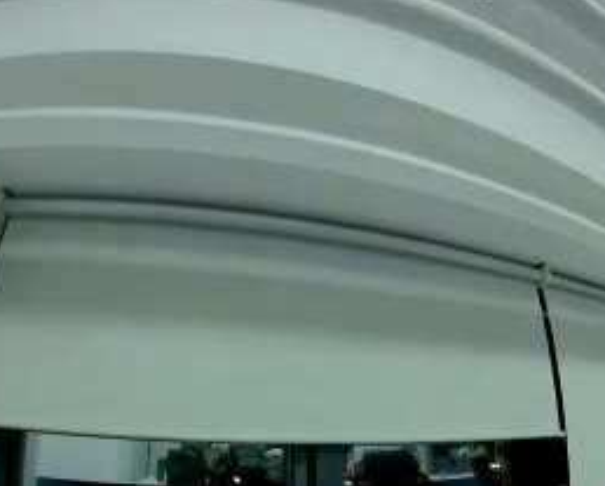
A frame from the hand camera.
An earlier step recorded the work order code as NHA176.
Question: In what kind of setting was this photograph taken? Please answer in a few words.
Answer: Indoors, beside a window

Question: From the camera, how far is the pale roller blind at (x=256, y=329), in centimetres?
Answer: Close to 84.0 cm.

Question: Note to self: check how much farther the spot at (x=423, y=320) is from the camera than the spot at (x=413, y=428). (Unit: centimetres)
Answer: Around 18.4 cm, I think.

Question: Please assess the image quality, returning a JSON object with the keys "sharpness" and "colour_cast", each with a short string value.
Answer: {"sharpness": "soft", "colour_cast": "greenish"}

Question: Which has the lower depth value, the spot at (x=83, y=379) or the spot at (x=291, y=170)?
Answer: It looks like the spot at (x=83, y=379) is nearer.

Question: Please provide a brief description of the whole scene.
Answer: The view looks up at a pale roller blind lowered over a window, with curved, pale bands running across the area above it. A narrow dark gap separates the blind from another pale panel at the right. Below the blind, a strip of dark glass shows indistinct shapes and a few small points of light.

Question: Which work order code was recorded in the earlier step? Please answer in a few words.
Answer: NHA176

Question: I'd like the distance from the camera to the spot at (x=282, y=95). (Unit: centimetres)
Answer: I'd say 93.1 cm.

